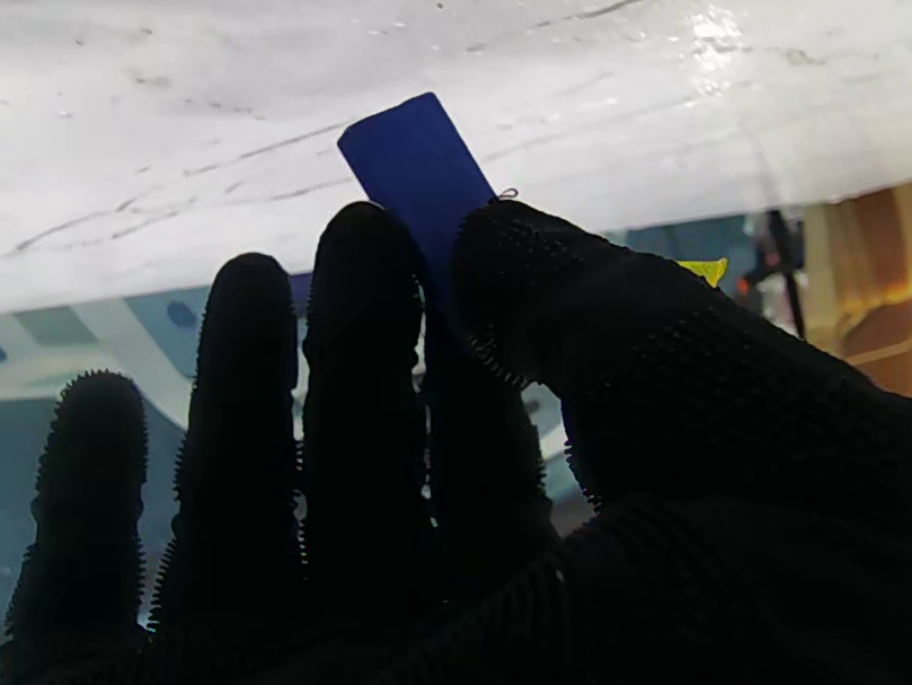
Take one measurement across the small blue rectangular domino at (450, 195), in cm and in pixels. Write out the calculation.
Physical span ~ 1.6 cm
Edges: (403, 223), (484, 176)
Apparent span = sqrt((484 - 403)**2 + (223 - 176)**2) = 94 px
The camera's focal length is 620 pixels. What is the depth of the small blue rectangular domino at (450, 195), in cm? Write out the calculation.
Depth = focal length * physical span / apparent span = 620 * 1.6 / 94 = 10.6 cm
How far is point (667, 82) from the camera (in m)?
0.18
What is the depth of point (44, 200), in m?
0.17
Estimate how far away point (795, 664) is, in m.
0.04
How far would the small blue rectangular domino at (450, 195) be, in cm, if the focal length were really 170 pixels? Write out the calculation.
Depth = focal length * physical span / apparent span = 170 * 1.6 / 94 = 2.9 cm
